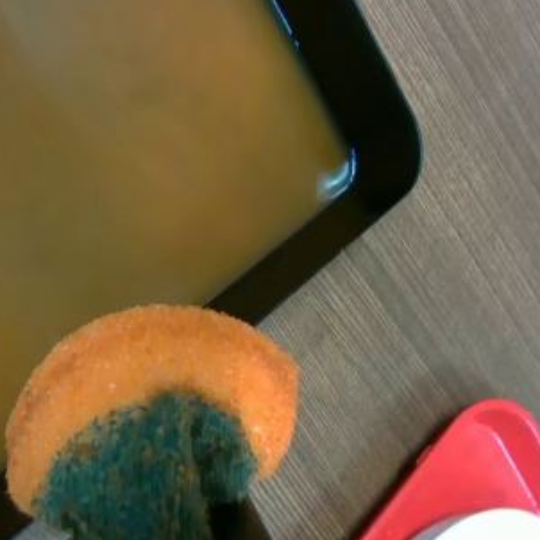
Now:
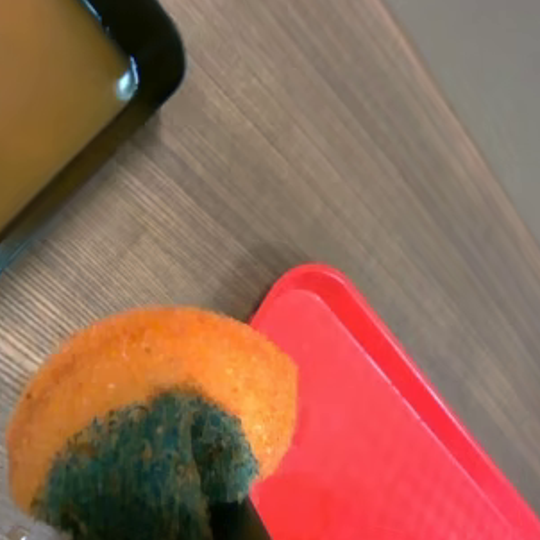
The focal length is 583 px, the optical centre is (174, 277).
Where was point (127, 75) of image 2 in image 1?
[345, 167]
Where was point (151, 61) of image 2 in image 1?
[371, 154]
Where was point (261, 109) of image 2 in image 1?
[467, 216]
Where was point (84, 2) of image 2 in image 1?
[313, 84]
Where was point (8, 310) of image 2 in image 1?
hidden
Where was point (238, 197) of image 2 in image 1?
[429, 309]
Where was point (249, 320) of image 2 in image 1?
[419, 449]
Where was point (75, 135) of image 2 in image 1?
[281, 222]
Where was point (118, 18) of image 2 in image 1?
[348, 107]
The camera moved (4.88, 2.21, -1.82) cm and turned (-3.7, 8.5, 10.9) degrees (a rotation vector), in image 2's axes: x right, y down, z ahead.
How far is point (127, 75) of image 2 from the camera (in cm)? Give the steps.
Same point in image 1: (345, 167)
Lens distortion: small
Without the rotation = (345, 167) rotated by (3.7, -8.5, -10.9) degrees = (230, 109)
Parallax in x = 230 - 127 = 103 px
Pixels from centre = 230 - 174 = 56 px
Depth = (focal length * move right - pixels from centre * move ahead) / parallax = (583 * 4.88 - 56 * (-1.82)) / 103 = (2845.04 - (-101.92)) / 103 = 2946.96 / 103 = 28.6 cm
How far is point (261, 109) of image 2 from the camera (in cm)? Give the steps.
Same point in image 1: (467, 216)
Lens distortion: small
Without the rotation = (467, 216) rotated by (3.7, -8.5, -10.9) degrees = (349, 138)
Parallax in x = 349 - 261 = 88 px
Pixels from centre = 349 - 174 = 175 px
Depth = (focal length * move right - pixels from centre * move ahead) / parallax = (583 * 4.88 - 175 * (-1.82)) / 88 = (2845.04 - (-318.5)) / 88 = 3163.54 / 88 = 35.9 cm
